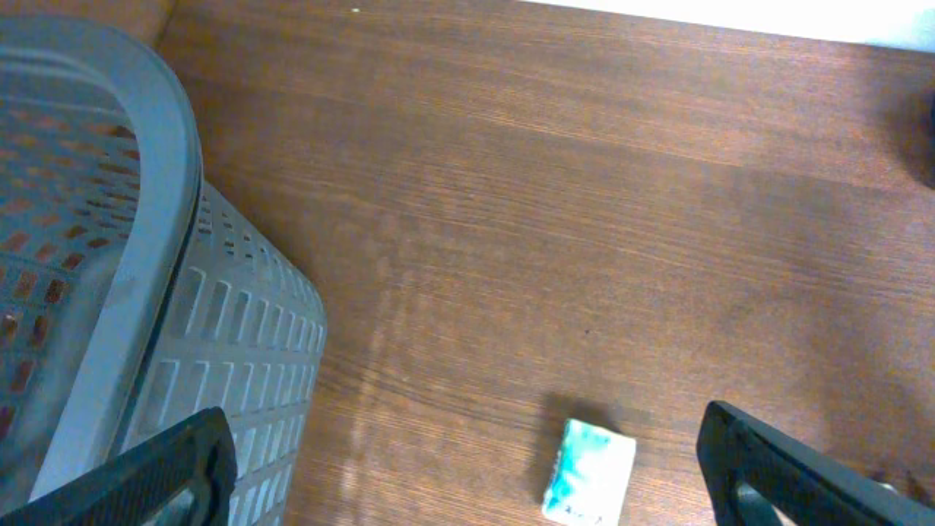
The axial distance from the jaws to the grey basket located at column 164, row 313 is 6 centimetres.
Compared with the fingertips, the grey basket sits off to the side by 10 centimetres left.
